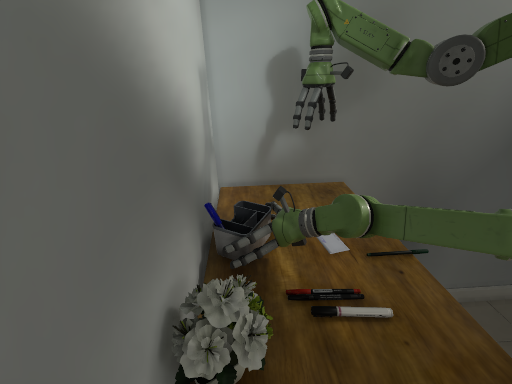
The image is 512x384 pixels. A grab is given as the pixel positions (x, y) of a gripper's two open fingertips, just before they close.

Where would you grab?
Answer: [[392, 248], [405, 261]]

